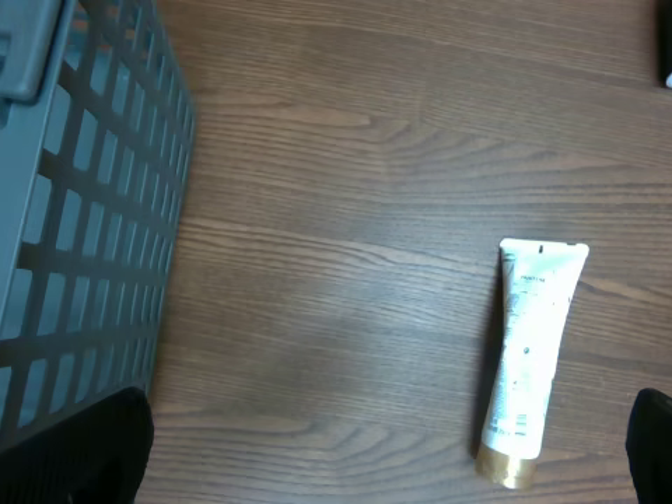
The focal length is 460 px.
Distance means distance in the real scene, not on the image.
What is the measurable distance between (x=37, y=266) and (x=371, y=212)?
0.282m

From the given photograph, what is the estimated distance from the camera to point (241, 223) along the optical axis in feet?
1.378

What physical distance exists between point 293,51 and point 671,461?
44.5 cm

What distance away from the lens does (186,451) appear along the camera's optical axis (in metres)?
0.398

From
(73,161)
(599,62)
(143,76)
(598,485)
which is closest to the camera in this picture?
(73,161)

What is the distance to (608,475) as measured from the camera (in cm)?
39.6

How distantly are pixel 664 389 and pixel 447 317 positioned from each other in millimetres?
225

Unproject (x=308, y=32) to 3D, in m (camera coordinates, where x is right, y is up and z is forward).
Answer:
(-0.025, 0.211, 0.442)

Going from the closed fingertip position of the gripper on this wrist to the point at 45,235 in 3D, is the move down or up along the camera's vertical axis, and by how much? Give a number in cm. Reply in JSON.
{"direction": "up", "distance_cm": 4.0}

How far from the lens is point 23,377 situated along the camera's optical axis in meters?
0.188

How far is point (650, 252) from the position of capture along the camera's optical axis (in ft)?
1.375

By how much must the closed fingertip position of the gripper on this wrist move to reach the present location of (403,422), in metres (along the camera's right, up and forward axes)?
(0.052, -0.118, 0.306)

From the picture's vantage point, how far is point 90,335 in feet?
0.796

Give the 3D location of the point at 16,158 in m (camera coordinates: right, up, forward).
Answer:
(-0.108, 0.032, 0.166)

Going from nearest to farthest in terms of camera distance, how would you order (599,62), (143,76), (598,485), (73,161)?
1. (73,161)
2. (143,76)
3. (598,485)
4. (599,62)

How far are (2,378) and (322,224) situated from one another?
0.276 metres

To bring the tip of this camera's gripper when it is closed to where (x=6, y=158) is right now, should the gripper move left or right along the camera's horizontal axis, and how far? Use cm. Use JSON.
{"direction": "left", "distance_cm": 12.0}

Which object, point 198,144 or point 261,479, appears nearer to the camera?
point 261,479

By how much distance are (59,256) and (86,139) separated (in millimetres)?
53

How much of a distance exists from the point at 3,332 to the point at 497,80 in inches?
17.08

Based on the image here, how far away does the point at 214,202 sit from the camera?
42.2cm

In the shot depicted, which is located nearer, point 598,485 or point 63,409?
point 63,409

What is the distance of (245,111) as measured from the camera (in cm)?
43.2

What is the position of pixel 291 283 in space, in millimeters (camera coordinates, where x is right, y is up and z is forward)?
(-38, -28, 414)

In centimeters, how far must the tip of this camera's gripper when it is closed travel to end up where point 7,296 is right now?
13.5

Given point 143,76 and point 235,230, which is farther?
point 235,230

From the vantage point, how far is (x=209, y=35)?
440 mm
